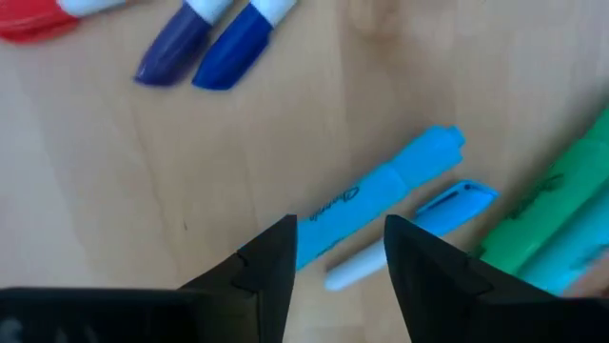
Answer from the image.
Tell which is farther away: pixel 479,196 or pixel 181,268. Pixel 181,268 is further.
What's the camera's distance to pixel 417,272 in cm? Approximately 7.5 centimeters.
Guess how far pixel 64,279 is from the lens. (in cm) Roughly 16.5 centimeters.
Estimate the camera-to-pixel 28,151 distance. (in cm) 14.3 centimeters, roughly.
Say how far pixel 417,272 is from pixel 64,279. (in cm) About 18.5 centimeters.
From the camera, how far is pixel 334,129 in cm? About 13.2 centimeters from the camera.
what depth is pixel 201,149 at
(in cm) Depth: 13.8 centimeters.
